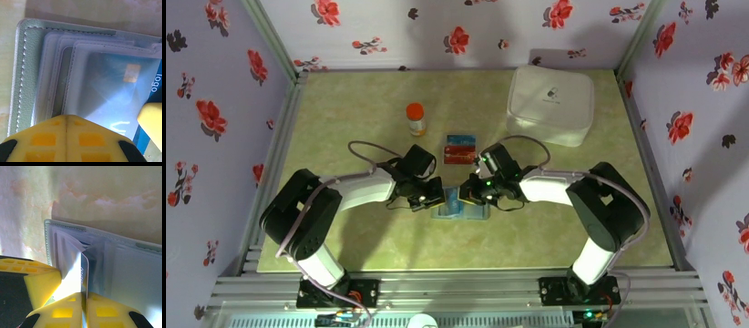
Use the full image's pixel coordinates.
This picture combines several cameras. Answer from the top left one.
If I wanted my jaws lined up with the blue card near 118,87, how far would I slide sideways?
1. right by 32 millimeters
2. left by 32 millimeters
1
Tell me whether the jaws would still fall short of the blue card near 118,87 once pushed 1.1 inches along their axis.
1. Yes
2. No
2
